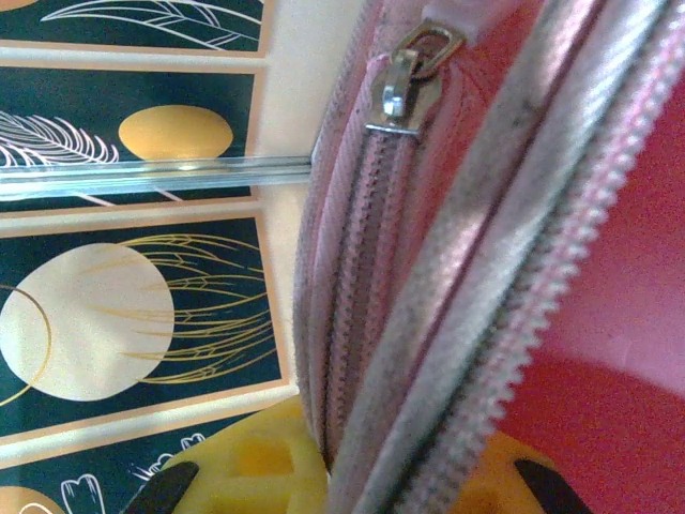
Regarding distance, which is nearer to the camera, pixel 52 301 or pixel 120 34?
pixel 120 34

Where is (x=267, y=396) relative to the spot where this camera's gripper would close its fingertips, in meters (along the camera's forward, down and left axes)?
(0.618, 0.193, 0.129)

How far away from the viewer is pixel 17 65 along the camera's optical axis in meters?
0.52

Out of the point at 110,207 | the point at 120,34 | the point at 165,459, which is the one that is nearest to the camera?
the point at 120,34

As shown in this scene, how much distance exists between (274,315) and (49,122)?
0.45 meters

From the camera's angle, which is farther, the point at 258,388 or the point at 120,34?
the point at 258,388

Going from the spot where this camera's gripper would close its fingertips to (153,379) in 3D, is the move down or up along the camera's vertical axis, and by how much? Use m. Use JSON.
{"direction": "down", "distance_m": 0.154}

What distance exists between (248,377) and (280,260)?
0.22m

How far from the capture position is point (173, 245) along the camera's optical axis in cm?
75.1

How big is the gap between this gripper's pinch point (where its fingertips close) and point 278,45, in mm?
584

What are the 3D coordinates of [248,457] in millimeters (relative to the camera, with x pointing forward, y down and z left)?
(70, 33, 16)

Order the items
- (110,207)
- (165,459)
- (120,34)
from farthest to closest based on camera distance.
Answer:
(110,207) > (165,459) > (120,34)

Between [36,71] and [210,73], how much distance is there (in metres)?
0.21

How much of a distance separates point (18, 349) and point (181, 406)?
25.6cm

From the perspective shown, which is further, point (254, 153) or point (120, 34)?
point (254, 153)

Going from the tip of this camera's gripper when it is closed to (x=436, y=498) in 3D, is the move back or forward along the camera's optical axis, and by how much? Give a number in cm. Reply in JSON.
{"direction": "back", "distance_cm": 3.5}

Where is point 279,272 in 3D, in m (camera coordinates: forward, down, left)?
(0.787, 0.020, 0.116)

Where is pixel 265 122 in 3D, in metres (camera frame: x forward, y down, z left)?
(0.721, -0.237, 0.130)

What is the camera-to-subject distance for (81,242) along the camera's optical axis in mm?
708

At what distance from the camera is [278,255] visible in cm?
79.7

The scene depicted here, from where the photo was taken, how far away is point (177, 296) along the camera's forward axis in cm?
72.5

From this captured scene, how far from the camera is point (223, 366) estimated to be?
2.322 feet

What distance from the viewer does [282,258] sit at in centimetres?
79.7

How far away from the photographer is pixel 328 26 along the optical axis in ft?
1.80

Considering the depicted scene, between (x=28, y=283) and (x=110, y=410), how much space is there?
0.24 m

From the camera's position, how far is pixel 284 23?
21.05 inches

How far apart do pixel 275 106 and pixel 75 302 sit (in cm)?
45.3
